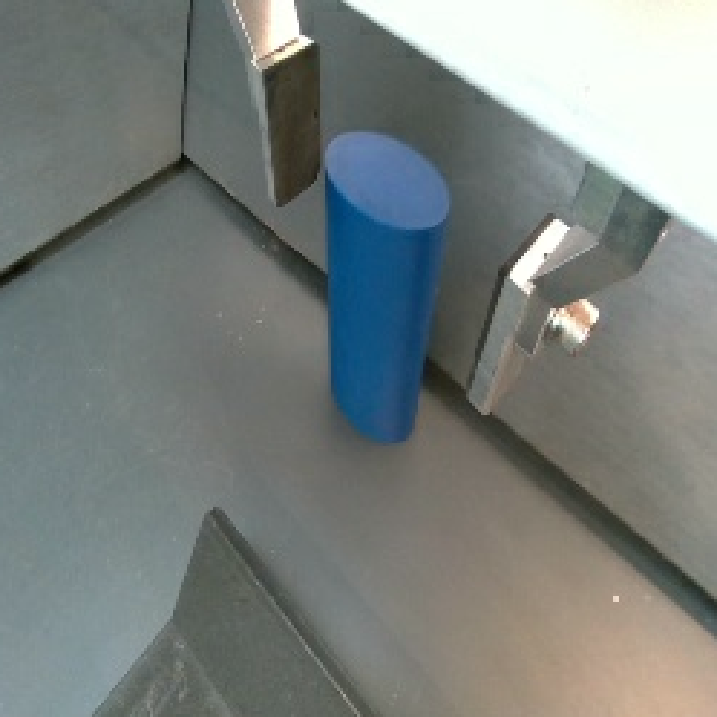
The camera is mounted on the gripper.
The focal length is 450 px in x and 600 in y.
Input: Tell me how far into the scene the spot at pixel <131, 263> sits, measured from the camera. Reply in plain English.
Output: In camera coordinates, the spot at pixel <131, 263> has a depth of 0.285 m.
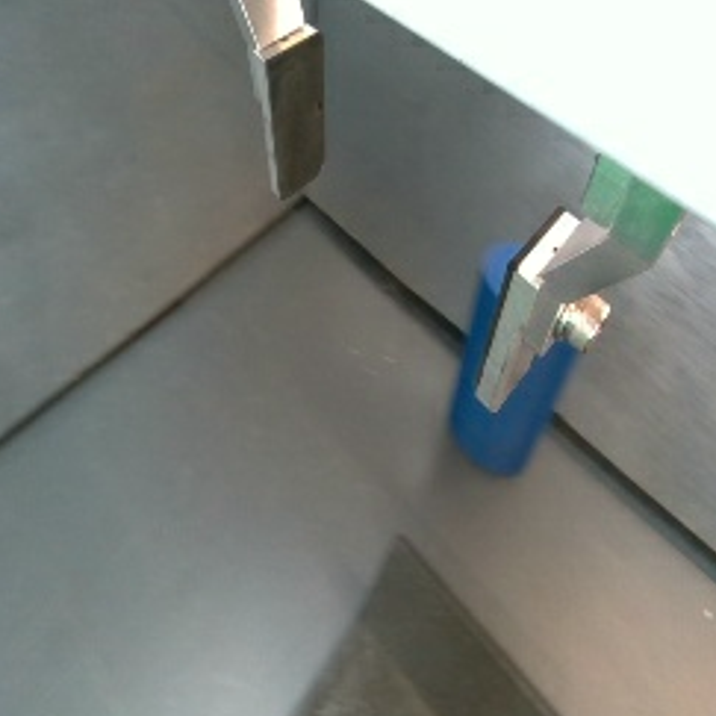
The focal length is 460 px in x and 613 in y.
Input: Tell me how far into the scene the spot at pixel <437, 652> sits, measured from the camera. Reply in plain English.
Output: In camera coordinates, the spot at pixel <437, 652> has a depth of 0.210 m.
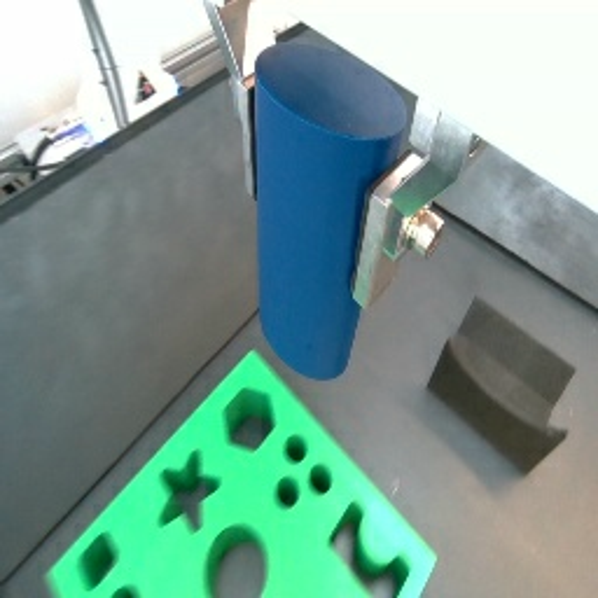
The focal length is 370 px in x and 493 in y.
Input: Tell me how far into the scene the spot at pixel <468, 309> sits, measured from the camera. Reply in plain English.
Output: In camera coordinates, the spot at pixel <468, 309> has a depth of 0.458 m.
